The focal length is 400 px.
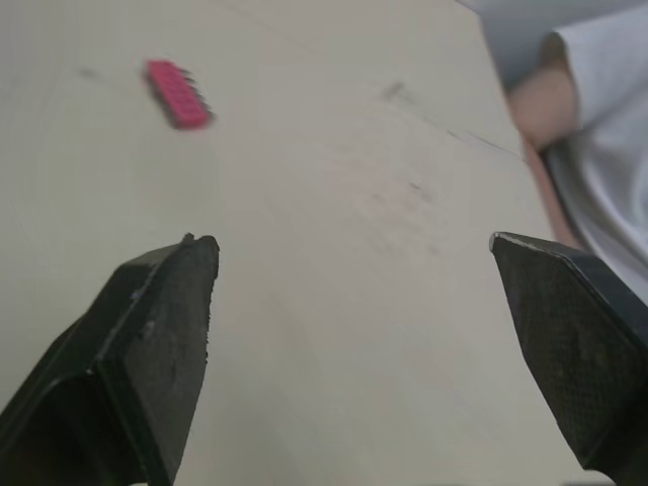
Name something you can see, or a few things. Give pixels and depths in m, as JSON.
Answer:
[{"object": "small pink ribbed bit strip", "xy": [179, 93], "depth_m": 0.230}]

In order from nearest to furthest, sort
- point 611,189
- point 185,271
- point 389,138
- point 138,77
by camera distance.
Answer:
point 185,271 → point 138,77 → point 389,138 → point 611,189

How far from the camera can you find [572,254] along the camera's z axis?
7.2cm

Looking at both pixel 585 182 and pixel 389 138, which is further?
pixel 585 182

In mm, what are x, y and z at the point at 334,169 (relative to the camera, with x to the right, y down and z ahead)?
(5, -50, 272)

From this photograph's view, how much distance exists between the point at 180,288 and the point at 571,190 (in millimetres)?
614

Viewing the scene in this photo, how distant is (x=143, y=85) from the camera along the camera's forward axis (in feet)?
0.765

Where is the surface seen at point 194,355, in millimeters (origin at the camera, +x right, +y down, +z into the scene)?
(-27, 23, 79)

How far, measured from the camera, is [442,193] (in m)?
0.312

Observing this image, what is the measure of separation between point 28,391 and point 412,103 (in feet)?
1.244

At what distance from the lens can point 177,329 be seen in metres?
0.070

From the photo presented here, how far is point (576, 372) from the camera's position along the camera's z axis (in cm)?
6.6

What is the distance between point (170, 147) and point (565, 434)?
20.9cm

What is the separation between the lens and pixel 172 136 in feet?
0.719

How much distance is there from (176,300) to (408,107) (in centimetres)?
34.4

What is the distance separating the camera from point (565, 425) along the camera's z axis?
2.73 inches

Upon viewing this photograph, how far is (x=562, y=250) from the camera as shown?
0.075 meters

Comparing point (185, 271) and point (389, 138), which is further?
point (389, 138)
